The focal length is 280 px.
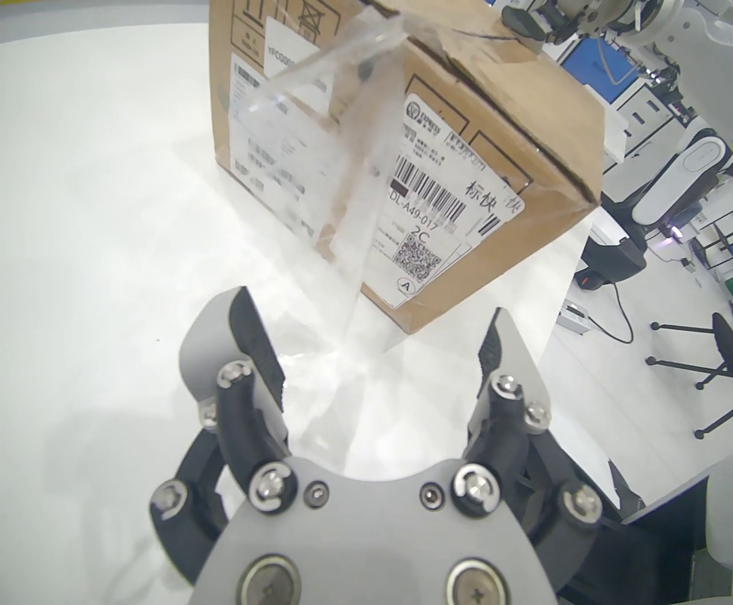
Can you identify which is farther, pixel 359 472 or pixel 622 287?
pixel 622 287

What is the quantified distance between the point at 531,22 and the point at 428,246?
0.985ft

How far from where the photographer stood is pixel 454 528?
5.3cm

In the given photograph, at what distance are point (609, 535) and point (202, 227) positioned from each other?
838mm

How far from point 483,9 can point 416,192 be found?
0.890 feet

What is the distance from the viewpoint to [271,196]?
0.732 ft

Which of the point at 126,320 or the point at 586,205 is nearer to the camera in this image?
the point at 586,205

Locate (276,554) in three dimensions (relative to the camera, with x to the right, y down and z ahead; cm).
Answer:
(-1.8, 4.8, 4.9)

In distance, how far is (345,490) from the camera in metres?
0.059

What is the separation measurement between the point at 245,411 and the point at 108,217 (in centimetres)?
21.0

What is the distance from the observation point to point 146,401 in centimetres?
15.1

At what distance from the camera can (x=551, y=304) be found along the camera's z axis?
1.170ft

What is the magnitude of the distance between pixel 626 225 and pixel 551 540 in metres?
2.122

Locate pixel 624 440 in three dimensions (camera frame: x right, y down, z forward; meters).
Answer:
(1.274, 0.703, 1.299)

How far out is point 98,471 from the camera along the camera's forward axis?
0.130 metres

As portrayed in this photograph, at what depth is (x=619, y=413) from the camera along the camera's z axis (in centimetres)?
135.8

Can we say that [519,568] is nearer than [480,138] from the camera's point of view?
Yes

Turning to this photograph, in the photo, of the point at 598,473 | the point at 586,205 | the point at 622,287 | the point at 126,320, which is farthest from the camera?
the point at 622,287

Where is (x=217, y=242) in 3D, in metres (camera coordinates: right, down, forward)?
(-0.122, -0.048, 0.211)

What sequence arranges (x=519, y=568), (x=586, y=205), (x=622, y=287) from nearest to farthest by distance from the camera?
(x=519, y=568) < (x=586, y=205) < (x=622, y=287)

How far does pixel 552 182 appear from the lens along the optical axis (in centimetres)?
11.3

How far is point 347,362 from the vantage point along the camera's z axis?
8.30 inches

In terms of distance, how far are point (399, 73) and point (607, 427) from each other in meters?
1.787
